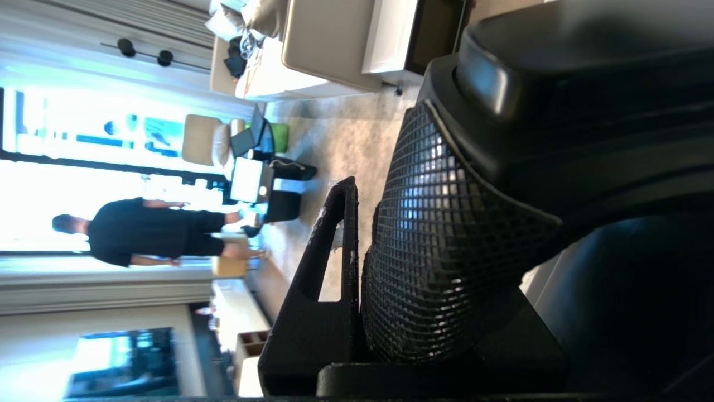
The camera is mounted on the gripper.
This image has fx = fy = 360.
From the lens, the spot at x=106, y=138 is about 382 centimetres away.
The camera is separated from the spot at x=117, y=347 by 339 centimetres.
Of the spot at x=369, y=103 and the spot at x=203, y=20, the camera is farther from the spot at x=203, y=20.
